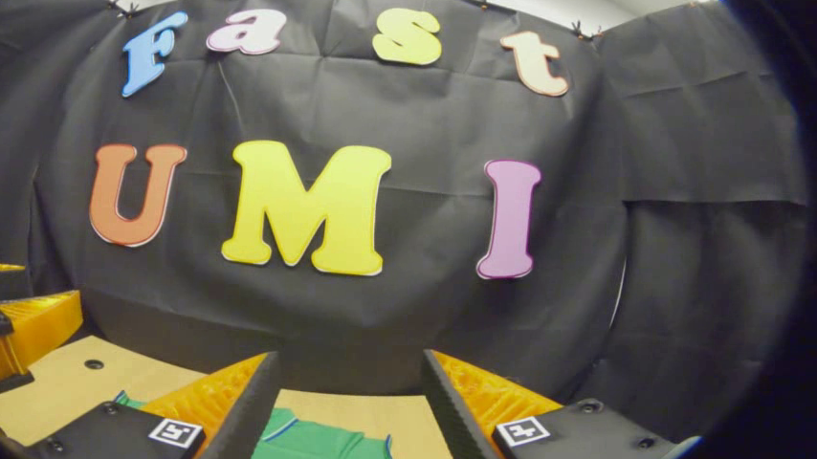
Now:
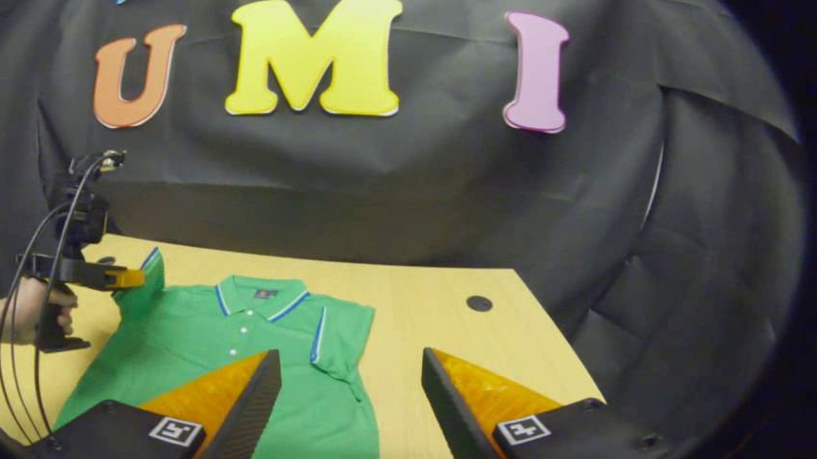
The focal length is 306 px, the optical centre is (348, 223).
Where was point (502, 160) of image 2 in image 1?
[474, 305]
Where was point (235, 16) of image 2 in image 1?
[235, 154]
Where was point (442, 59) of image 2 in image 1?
[424, 218]
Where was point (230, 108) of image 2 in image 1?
[225, 253]
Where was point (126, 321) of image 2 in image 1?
hidden
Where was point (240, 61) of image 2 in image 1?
[238, 206]
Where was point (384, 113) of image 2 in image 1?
[369, 273]
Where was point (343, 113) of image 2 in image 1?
[332, 272]
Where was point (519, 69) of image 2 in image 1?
[493, 221]
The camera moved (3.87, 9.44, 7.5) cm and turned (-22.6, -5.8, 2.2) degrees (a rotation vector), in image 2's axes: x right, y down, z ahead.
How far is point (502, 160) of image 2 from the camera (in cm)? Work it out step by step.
Match in image 1: (474, 305)
Lens distortion: too large to triangulate
Depth by eye ≈ 55.4 cm
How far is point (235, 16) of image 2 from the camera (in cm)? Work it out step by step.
Match in image 1: (235, 154)
Lens distortion: too large to triangulate
Depth by eye ≈ 47.6 cm
